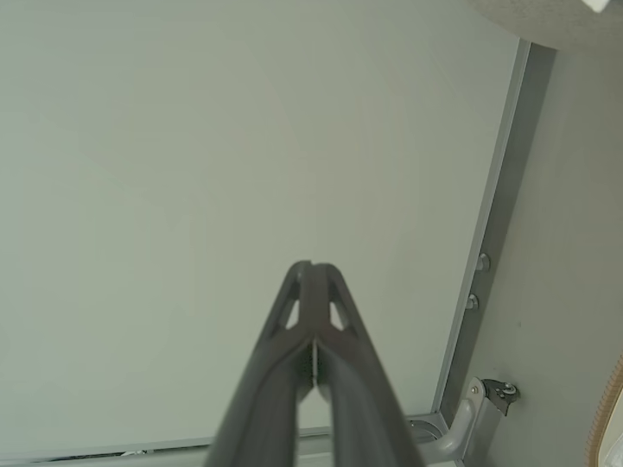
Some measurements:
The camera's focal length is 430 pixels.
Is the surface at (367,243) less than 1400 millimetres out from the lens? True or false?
True

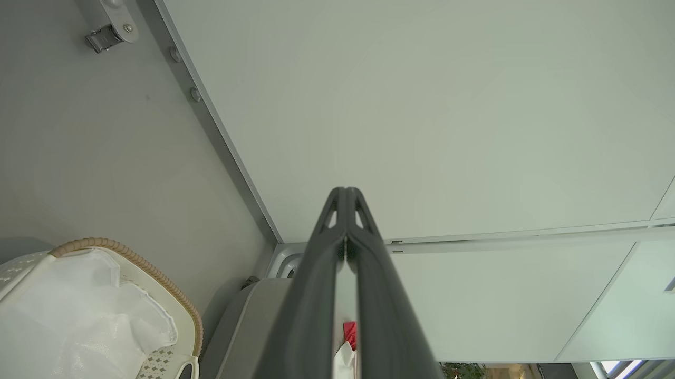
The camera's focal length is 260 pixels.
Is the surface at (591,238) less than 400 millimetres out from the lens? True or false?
False

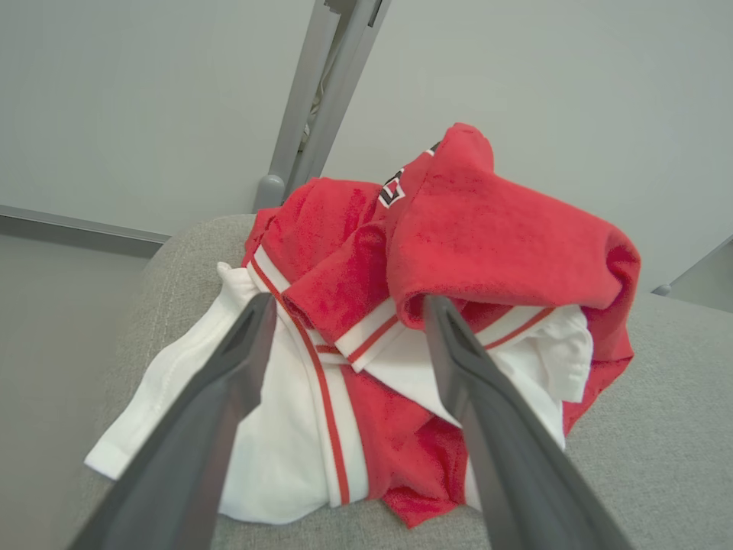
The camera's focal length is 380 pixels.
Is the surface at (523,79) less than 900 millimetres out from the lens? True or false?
True

